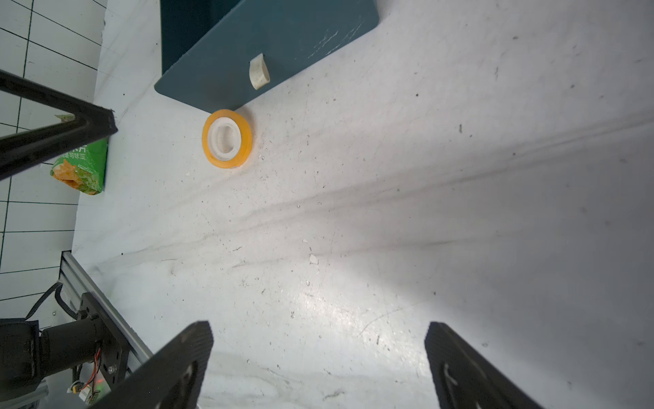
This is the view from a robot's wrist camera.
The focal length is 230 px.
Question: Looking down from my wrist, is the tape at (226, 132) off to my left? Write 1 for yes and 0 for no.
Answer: 1

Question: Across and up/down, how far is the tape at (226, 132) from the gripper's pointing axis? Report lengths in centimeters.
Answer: left 10.1 centimeters, up 4.3 centimeters

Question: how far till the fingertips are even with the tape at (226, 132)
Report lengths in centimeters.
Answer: roughly 18.5 centimeters

